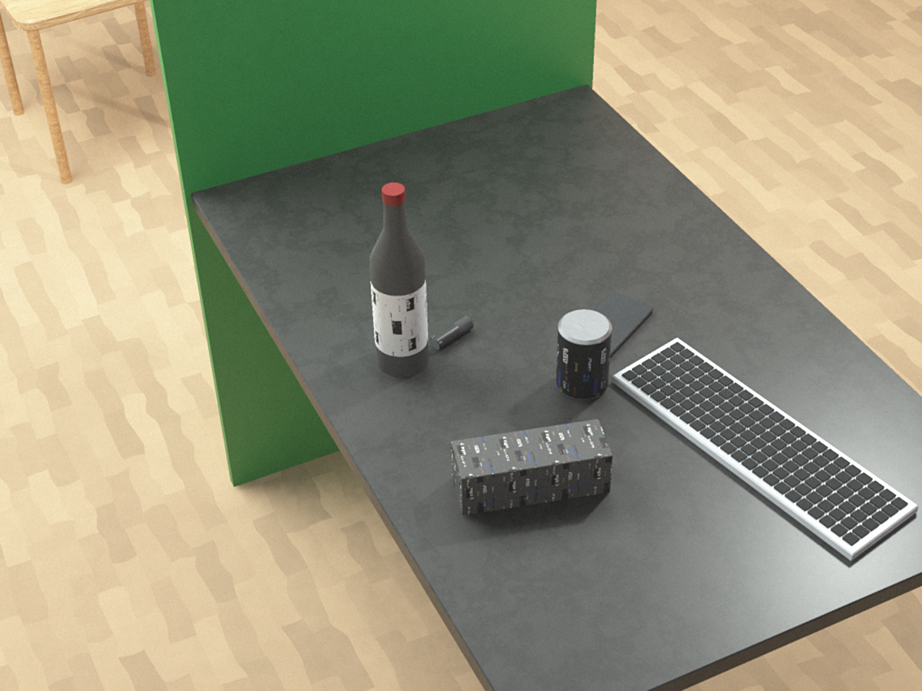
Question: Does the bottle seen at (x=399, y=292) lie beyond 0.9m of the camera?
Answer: Yes.

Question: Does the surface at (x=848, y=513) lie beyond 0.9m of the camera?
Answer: Yes.

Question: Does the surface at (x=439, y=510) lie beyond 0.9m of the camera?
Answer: Yes.

